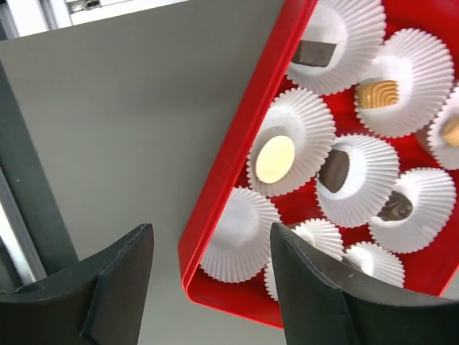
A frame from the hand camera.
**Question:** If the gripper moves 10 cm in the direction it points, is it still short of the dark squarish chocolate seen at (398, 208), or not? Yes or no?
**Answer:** No.

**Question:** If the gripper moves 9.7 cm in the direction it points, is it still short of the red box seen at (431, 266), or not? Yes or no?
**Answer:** No.

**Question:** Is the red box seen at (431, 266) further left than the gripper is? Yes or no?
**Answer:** No.

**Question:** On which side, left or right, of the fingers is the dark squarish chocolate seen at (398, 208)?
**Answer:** Should be right.

